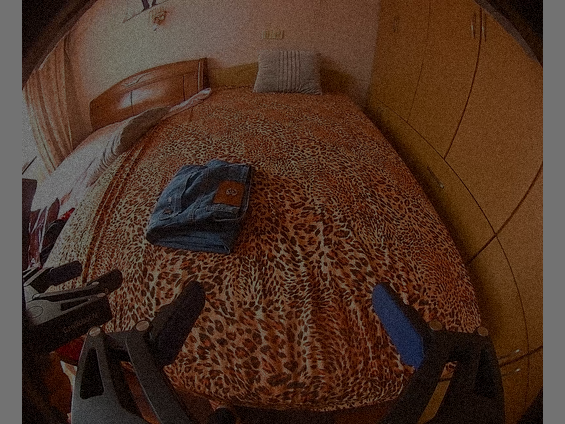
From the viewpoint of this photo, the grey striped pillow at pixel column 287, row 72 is 1231mm away.
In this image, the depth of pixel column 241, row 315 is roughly 296mm.
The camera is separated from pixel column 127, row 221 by 409mm.
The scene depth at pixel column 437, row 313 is 285mm.
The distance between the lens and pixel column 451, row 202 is 645mm.
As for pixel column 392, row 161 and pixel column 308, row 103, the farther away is pixel column 308, row 103.
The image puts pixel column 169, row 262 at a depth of 345mm.
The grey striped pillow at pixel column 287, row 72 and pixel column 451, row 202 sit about 1418mm from each other.
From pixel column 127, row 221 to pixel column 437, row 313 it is 761mm.
